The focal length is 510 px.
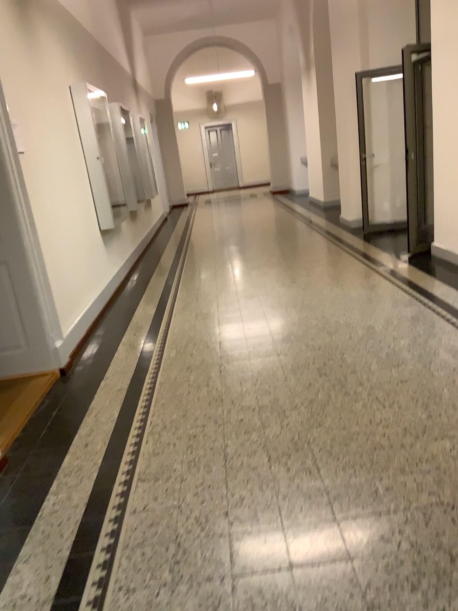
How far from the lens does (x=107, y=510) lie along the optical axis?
211 cm

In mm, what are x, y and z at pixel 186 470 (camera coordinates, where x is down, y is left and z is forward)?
(755, 199, 2312)

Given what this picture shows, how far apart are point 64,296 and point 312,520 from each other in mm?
2954

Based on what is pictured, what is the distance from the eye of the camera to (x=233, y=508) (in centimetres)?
202

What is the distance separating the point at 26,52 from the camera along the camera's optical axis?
3988mm

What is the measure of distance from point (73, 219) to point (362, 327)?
2.75m

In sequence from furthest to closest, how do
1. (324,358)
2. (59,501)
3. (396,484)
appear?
(324,358)
(59,501)
(396,484)

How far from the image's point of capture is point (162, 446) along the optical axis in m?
2.54

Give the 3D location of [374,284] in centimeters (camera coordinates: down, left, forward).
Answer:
(-18, -134, 470)

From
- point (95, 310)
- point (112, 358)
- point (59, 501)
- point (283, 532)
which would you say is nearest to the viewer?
point (283, 532)

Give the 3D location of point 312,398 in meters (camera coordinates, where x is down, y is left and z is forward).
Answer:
(0.52, -0.46, 2.81)

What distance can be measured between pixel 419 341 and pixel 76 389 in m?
2.29

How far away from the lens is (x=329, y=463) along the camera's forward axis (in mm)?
2230

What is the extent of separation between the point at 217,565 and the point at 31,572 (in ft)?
2.25

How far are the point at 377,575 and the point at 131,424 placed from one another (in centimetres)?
155

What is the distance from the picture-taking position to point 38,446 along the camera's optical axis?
2.67 m

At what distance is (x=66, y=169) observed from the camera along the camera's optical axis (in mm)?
4668

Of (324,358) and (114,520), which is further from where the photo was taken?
(324,358)

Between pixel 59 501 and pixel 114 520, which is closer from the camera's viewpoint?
pixel 114 520

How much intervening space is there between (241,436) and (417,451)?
2.70 feet

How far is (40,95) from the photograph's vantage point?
13.8 ft

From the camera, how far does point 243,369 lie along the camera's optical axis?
10.8 feet

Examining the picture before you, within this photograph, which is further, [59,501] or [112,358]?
[112,358]
